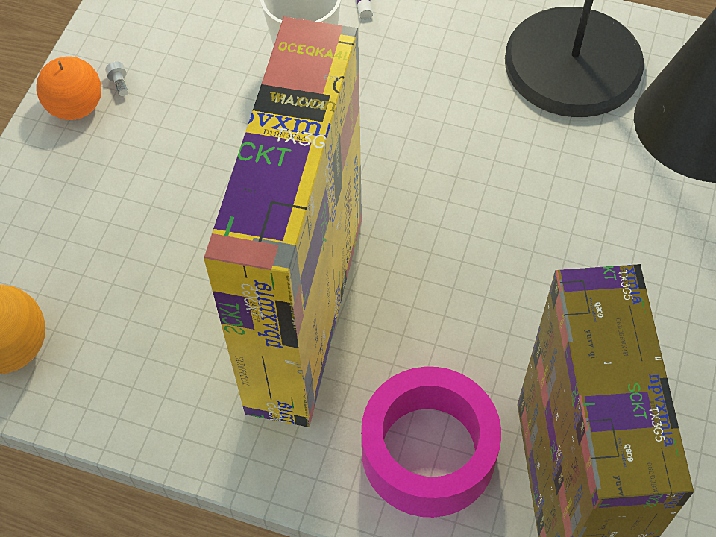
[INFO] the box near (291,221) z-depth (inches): 28
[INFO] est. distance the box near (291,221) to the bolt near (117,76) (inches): 18
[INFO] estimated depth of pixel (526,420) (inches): 35
